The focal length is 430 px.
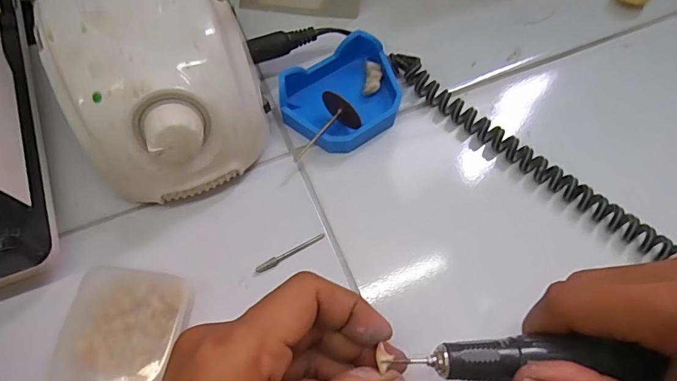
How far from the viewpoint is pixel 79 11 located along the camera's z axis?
0.710 feet

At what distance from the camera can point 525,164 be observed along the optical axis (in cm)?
27.4

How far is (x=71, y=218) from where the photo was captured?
0.858ft

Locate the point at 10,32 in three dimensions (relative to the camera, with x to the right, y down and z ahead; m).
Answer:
(-0.199, -0.096, 0.264)

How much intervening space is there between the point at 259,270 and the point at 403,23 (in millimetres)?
258

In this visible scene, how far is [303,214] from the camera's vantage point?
265 mm

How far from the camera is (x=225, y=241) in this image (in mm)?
258

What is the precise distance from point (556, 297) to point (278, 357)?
0.128 meters

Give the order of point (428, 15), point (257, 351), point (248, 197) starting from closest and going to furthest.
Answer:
point (257, 351), point (248, 197), point (428, 15)

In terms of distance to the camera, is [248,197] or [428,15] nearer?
[248,197]

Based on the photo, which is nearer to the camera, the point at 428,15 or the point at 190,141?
the point at 190,141

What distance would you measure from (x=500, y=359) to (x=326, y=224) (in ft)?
0.392

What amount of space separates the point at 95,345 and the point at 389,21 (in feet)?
1.072

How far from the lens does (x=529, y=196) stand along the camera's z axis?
27.5cm

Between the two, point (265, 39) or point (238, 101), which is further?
point (265, 39)

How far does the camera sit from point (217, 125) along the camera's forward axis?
0.770 feet

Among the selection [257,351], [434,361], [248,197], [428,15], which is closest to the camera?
[257,351]

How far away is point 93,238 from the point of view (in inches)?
10.12

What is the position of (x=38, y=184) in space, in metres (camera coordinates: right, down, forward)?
(-0.161, -0.003, 0.234)

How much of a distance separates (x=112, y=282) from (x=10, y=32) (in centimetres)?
16.9

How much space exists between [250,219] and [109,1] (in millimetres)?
136

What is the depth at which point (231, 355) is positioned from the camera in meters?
0.158

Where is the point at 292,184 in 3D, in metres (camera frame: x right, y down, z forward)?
(-0.029, -0.004, 0.273)
